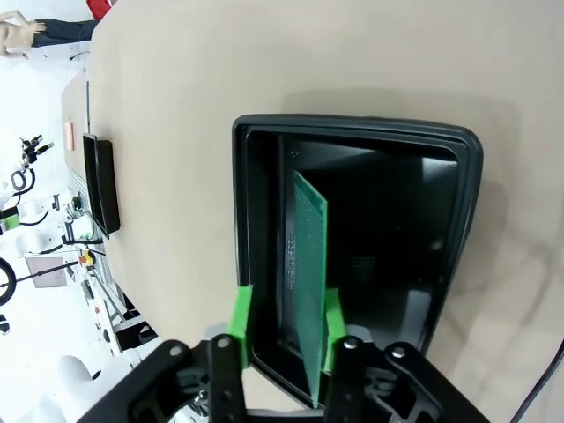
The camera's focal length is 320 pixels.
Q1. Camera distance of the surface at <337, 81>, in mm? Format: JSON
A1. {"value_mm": 161}

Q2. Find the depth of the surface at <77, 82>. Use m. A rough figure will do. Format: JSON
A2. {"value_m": 1.34}

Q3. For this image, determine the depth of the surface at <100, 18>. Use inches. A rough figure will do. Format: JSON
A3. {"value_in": 82}

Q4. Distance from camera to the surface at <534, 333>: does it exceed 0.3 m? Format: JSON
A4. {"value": false}

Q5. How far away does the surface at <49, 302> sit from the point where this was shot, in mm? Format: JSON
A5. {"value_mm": 2553}

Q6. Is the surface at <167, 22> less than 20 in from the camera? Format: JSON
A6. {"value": true}

